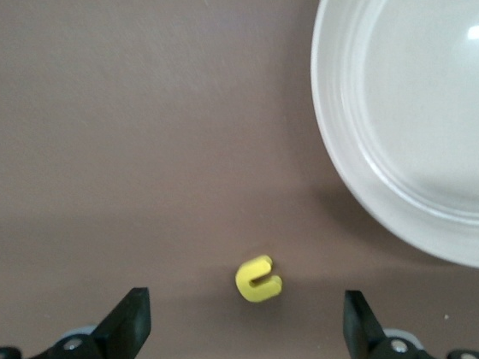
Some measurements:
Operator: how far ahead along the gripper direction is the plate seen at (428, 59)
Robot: I'd say 2.3 cm.
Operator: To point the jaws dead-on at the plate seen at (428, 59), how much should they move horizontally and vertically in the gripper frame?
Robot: It's 9.4 cm to the right and 12.1 cm up.
